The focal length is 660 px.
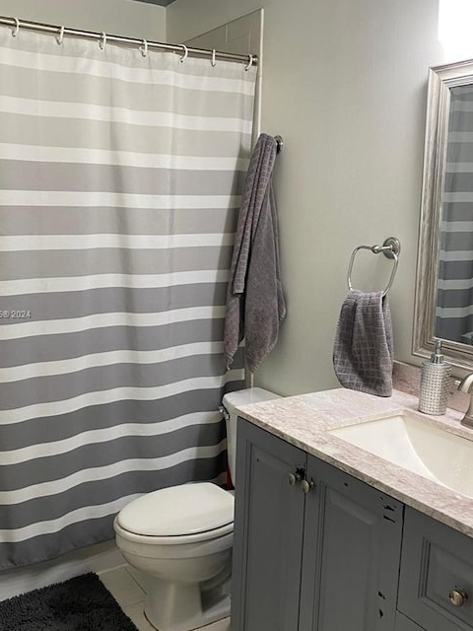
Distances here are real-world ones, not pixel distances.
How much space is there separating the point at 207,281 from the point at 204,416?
548 millimetres

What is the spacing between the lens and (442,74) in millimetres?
1819

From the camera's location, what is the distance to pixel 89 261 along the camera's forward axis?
231cm

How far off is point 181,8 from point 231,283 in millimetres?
1271

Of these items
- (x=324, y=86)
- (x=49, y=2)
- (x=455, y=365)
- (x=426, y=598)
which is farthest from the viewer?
(x=49, y=2)

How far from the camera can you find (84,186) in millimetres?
2253

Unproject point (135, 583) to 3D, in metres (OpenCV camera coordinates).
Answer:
(-0.39, 1.02, 2.51)

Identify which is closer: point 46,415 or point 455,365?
point 455,365

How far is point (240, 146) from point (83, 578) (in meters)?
1.76

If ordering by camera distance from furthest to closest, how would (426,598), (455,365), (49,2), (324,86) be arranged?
(49,2) > (324,86) > (455,365) > (426,598)

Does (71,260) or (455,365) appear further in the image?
(71,260)

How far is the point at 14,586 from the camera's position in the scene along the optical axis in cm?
239

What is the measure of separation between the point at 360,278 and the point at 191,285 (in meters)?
0.70

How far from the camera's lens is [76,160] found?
223 centimetres

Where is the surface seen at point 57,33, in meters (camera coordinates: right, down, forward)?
(-0.58, -0.92, 2.13)

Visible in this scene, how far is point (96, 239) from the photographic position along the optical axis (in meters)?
2.31

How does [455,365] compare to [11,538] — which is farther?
[11,538]

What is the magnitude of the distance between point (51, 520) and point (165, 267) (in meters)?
1.00

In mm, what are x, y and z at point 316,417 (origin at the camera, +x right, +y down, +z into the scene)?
(216, 275, 1794)

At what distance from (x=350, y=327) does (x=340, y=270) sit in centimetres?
25

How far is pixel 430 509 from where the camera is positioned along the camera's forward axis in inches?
51.6

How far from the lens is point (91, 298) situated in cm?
234

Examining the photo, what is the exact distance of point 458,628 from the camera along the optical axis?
1.28m
